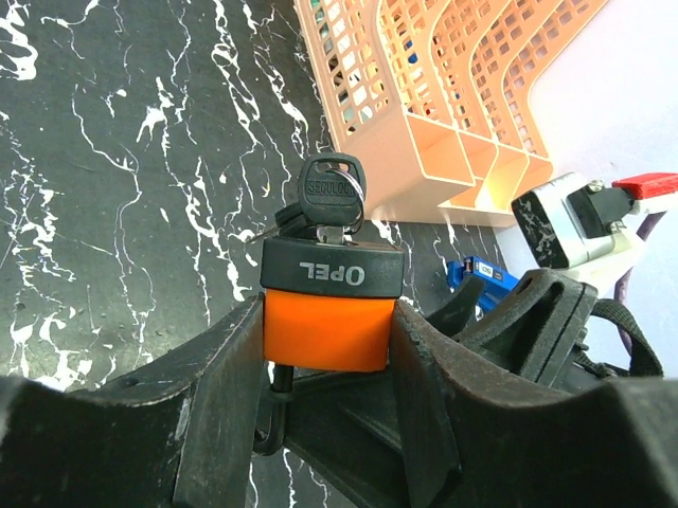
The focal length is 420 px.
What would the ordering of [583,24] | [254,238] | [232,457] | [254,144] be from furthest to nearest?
[583,24] > [254,144] > [254,238] > [232,457]

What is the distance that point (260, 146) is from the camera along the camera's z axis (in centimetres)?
35.9

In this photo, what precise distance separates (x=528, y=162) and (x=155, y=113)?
429 mm

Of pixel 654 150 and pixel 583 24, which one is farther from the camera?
pixel 583 24

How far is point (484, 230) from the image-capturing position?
56.9cm

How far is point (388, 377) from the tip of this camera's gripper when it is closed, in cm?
3.4

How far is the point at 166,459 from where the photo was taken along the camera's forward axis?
0.203ft

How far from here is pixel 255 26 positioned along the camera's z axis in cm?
41.0

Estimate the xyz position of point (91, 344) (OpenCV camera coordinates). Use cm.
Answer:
(-13.3, 4.9, 22.8)

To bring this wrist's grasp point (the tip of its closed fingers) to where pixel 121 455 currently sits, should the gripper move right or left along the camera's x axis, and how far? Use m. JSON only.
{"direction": "left", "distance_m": 0.026}

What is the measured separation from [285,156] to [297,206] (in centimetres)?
23.9

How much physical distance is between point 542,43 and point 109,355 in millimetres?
643

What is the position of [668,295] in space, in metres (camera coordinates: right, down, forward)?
(0.396, 0.046, 0.481)

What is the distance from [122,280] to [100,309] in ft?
0.070

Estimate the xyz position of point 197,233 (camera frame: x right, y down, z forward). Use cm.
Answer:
(-9.4, -1.7, 29.3)

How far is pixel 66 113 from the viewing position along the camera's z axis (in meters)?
0.262

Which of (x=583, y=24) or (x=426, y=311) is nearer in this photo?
(x=426, y=311)

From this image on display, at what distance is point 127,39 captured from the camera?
0.310 m

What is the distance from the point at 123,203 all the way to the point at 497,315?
0.770 feet

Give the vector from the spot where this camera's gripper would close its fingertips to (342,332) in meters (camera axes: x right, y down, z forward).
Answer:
(0.005, 0.005, -0.018)

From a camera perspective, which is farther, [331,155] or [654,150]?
[654,150]

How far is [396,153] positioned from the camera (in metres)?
0.362

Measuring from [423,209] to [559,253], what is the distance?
241mm

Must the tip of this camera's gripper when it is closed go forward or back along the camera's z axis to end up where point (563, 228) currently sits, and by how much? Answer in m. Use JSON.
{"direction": "forward", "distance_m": 0.037}

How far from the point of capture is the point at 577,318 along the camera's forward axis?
0.430 feet

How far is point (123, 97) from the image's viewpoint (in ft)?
0.957

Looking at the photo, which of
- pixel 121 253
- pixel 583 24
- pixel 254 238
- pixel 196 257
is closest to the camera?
pixel 121 253
